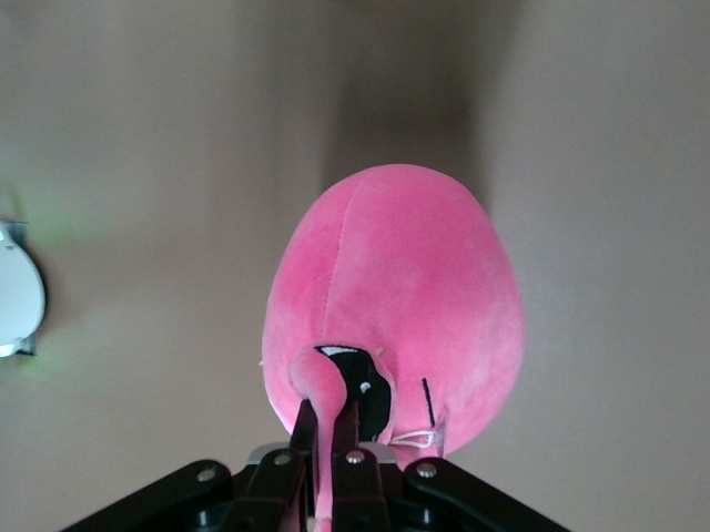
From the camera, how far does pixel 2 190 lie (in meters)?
0.566

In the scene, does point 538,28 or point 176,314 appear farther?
point 176,314

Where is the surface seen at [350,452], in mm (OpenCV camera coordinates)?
(-2, 52, 120)

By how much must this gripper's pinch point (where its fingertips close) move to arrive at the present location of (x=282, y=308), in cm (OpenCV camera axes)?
(-2.5, -4.0, 4.3)

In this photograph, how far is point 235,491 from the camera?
0.112 meters

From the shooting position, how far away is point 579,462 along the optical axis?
0.425 meters

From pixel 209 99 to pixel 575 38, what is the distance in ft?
1.190

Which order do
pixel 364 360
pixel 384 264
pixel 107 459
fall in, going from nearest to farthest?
pixel 364 360 < pixel 384 264 < pixel 107 459

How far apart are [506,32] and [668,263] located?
250mm

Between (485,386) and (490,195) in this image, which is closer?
(485,386)

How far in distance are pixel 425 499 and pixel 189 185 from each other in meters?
0.463

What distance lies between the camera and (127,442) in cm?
58.3

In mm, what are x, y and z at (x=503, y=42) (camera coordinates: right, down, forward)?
(130, -202, 381)

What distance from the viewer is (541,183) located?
1.288 feet

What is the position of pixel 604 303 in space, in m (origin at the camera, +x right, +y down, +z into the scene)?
(0.228, 0.033, 0.395)

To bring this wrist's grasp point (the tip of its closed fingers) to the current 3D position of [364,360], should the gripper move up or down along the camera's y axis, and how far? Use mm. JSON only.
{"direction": "up", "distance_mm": 19}

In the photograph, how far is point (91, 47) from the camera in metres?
0.492

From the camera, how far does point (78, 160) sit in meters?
0.524

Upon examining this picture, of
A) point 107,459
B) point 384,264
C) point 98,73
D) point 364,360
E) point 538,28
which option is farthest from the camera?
point 107,459

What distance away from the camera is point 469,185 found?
410 mm

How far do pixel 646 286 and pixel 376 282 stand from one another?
0.306 m

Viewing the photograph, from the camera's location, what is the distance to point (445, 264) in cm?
22.3

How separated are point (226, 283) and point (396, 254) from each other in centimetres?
32.8

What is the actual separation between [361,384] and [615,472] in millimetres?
379

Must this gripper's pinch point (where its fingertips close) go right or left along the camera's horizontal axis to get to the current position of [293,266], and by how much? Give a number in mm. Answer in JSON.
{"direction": "left", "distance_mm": 21}

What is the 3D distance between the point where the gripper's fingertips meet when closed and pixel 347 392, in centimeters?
1.7

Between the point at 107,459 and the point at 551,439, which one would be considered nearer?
the point at 551,439
